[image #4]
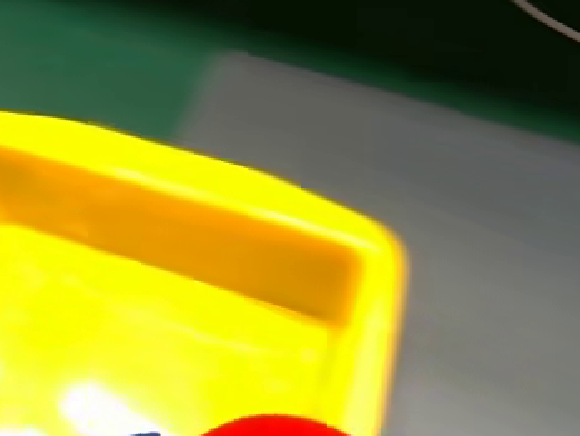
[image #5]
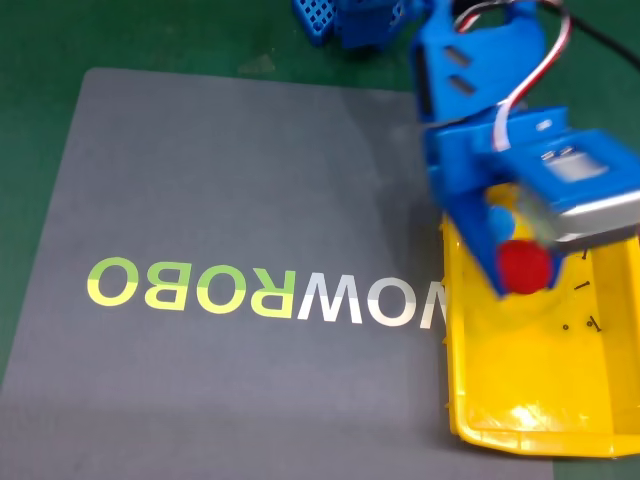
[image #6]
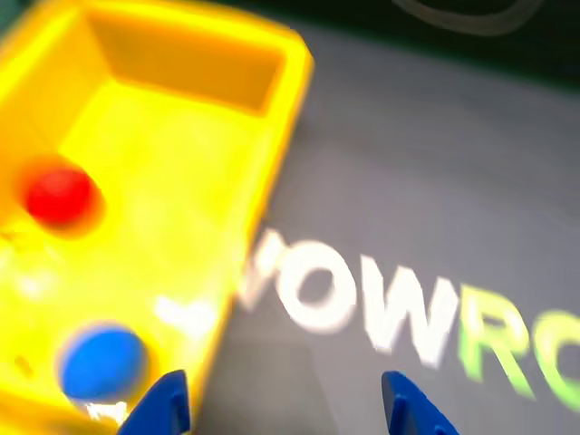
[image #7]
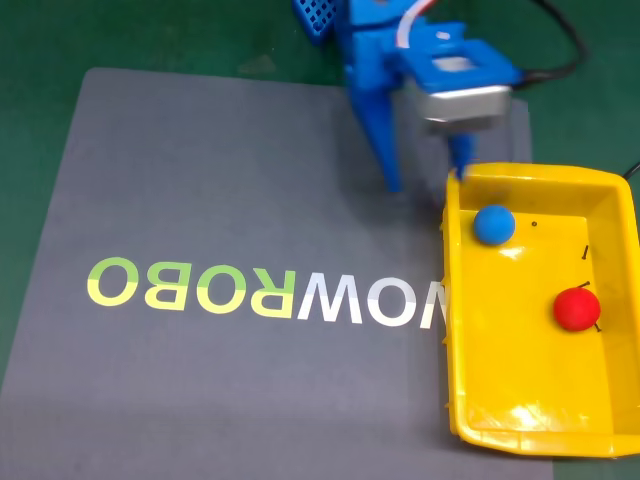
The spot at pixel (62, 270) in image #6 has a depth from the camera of 15 cm.
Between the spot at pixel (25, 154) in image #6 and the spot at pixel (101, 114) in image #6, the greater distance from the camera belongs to the spot at pixel (101, 114) in image #6.
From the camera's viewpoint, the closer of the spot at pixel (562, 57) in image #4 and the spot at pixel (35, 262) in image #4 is the spot at pixel (35, 262) in image #4.
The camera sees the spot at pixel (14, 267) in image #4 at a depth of 16 cm.
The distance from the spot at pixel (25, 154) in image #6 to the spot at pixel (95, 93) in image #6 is 5 cm.
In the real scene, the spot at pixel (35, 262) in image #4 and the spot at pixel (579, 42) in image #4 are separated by 20 cm, point to point.
